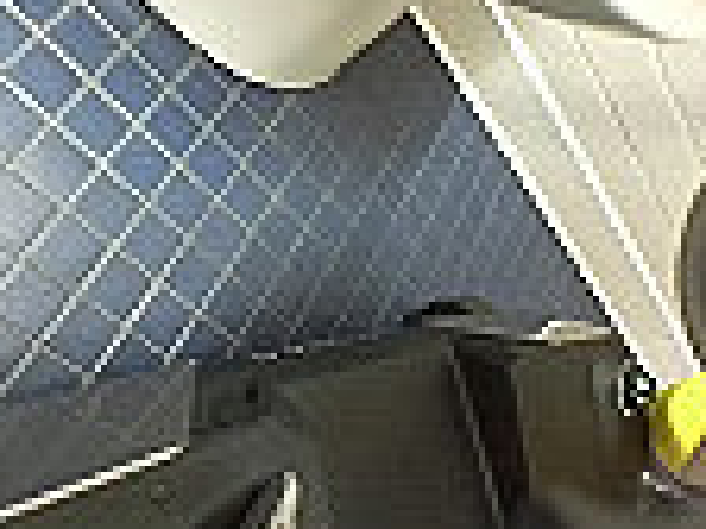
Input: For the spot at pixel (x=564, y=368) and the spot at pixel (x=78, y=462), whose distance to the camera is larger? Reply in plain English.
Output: Given the spot at pixel (x=564, y=368) and the spot at pixel (x=78, y=462), the farther one from the lens is the spot at pixel (x=564, y=368).
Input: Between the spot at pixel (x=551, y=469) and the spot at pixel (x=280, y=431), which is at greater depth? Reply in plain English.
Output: Comparing the spot at pixel (x=280, y=431) and the spot at pixel (x=551, y=469), the more distant object is the spot at pixel (x=551, y=469).
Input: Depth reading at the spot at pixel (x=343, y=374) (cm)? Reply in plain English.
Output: Seen from the camera, the spot at pixel (x=343, y=374) lies at a depth of 40.8 cm.
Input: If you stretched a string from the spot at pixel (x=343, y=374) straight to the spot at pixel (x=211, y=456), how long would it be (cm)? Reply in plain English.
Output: Taking depth into account, the spot at pixel (x=343, y=374) and the spot at pixel (x=211, y=456) are 14.2 cm apart.
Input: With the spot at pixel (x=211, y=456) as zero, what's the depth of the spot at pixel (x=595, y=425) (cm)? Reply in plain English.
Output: Compared with the spot at pixel (x=211, y=456), the spot at pixel (x=595, y=425) is farther from the lens by 24.1 cm.
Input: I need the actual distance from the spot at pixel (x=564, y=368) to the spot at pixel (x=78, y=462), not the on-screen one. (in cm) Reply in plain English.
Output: The direct distance between the spot at pixel (x=564, y=368) and the spot at pixel (x=78, y=462) works out to 40.1 cm.
